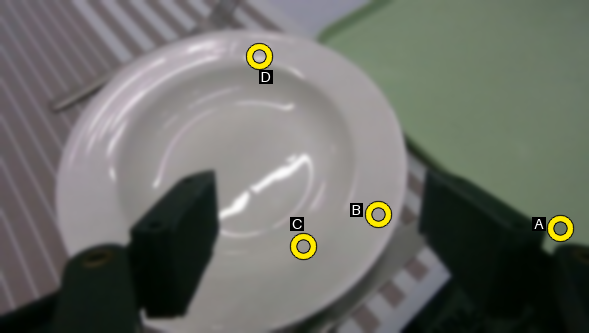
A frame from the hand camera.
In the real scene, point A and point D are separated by 25 cm, point to point.
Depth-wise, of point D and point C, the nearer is point C.
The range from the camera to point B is 17 cm.
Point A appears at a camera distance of 20 cm.
